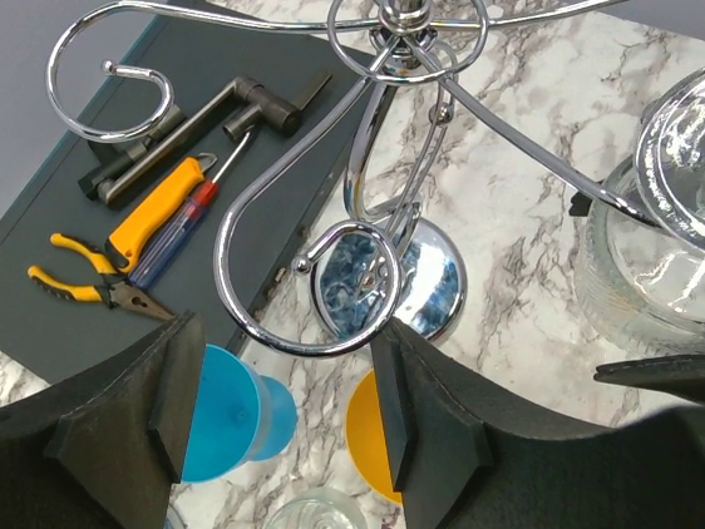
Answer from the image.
Suppose a robot drags the dark tool tray at (x=58, y=339) a little to the right. Relative to the image, is that toward the centre or away from the centre? Answer: Toward the centre.
If the robot shifts sideways to the camera's right, does it go toward or away from the screwdriver at (x=167, y=242)? Answer: Away from.
